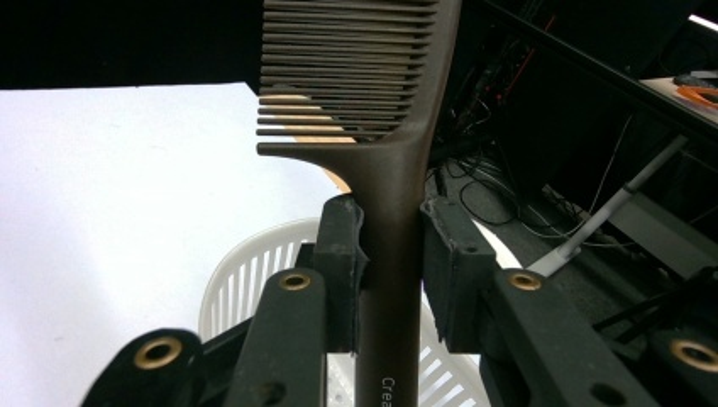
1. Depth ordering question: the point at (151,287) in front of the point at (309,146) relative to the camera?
No.
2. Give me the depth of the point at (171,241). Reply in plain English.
About 25.8 centimeters from the camera.
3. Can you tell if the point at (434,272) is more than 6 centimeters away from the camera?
Yes.
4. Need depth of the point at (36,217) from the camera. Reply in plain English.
24.1 centimeters, roughly.
